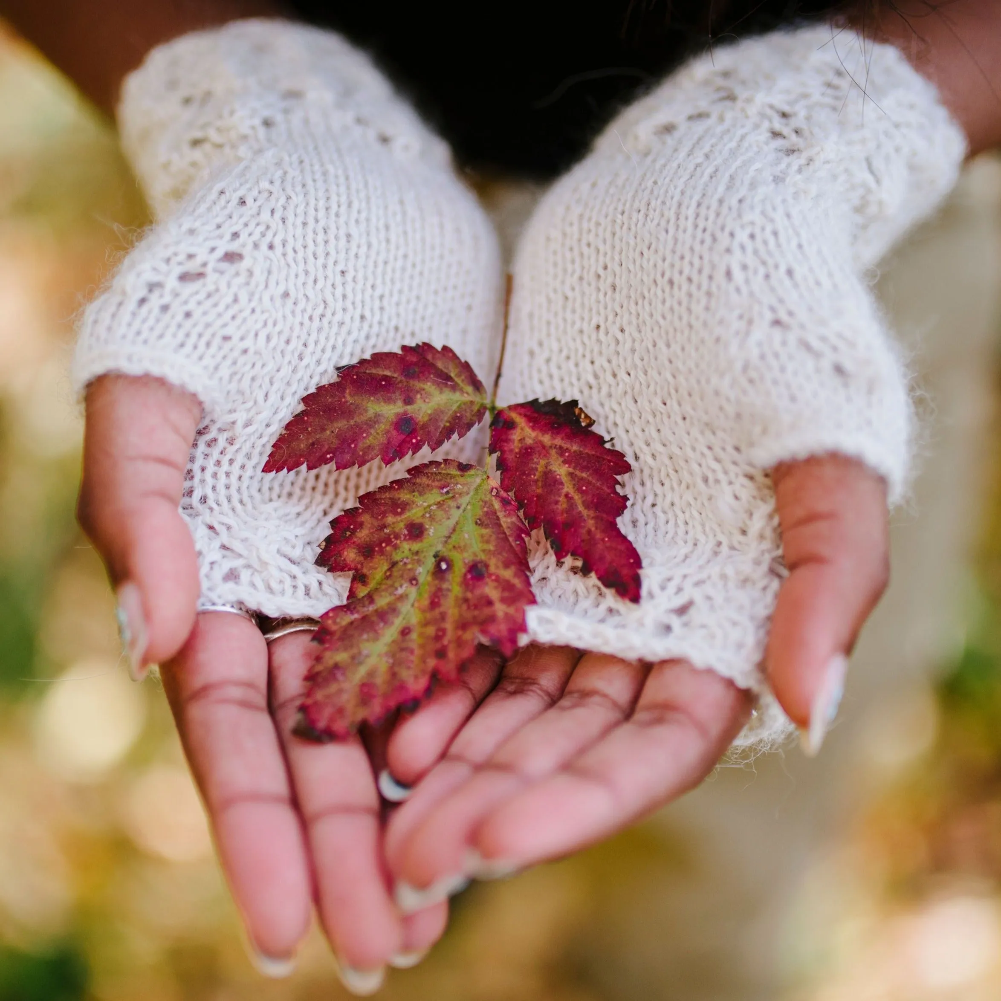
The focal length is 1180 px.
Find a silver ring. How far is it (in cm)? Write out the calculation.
Pixel: (230, 610)
Opposite edges: (200, 606), (256, 617)
Size in the image = sqrt((256 - 200)^2 + (617 - 606)^2) = 57 px
Real size: about 1.2 cm
Depth = focal length * real size / size in the image = 1180 * 1.2 / 57 = 24.8 cm
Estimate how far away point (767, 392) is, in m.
0.25
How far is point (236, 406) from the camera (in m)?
0.27
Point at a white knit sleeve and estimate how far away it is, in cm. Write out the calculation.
Pixel: (726, 323)
Opposite edges: (636, 654), (811, 28)
Size in the image = sqrt((811 - 636)^2 + (654 - 28)^2) = 650 px
Real size: about 15.2 cm
Depth = focal length * real size / size in the image = 1180 * 15.2 / 650 = 27.6 cm
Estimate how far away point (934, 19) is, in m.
0.31
